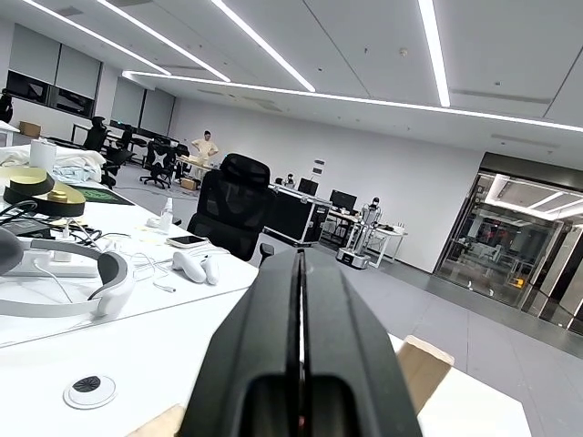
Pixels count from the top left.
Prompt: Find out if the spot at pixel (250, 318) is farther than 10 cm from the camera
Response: No

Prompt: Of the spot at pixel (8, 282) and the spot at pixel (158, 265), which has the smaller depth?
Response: The spot at pixel (8, 282)

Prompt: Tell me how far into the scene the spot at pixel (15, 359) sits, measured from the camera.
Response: 36 cm

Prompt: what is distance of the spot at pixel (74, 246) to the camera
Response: 56 cm

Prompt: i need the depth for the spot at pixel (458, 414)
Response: 53 cm

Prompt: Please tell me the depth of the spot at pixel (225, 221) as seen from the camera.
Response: 181 cm

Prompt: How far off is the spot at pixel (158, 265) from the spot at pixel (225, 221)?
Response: 107 cm

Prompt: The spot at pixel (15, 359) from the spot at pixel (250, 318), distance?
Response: 48 cm

